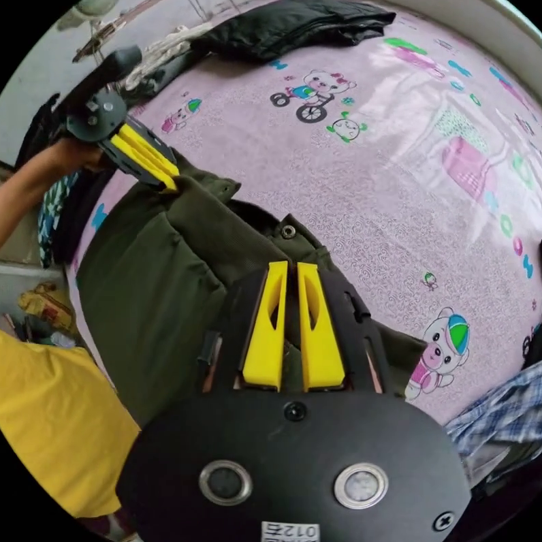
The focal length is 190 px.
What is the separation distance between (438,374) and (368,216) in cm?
23.2

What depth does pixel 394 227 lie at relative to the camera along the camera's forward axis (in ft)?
0.64

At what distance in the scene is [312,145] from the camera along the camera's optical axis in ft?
0.75

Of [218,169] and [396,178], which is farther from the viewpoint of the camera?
[218,169]

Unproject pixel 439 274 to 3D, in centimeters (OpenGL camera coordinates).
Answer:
(20.6, -0.7, -17.6)

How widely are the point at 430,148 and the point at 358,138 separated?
0.12 metres

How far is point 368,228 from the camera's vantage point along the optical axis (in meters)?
0.20

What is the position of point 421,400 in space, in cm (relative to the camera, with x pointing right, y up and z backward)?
(19.4, -17.8, -16.8)

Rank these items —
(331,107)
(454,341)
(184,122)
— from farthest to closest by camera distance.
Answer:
1. (184,122)
2. (331,107)
3. (454,341)

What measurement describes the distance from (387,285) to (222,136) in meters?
0.34

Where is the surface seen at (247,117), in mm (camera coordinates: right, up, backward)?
(-47, 259, -262)

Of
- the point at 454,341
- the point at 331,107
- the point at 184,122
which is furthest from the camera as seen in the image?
the point at 184,122

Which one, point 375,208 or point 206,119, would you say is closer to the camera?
point 375,208

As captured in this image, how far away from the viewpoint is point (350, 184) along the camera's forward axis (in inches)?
8.36

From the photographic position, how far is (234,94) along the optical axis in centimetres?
27.7

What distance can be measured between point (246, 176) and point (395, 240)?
0.22 metres

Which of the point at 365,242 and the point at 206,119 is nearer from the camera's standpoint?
the point at 365,242

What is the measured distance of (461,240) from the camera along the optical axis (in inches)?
6.61

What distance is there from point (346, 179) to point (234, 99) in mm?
278

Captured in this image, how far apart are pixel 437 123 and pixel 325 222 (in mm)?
281

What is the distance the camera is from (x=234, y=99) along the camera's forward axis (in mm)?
275

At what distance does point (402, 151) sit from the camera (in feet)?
0.64

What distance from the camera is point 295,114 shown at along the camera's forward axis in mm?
240
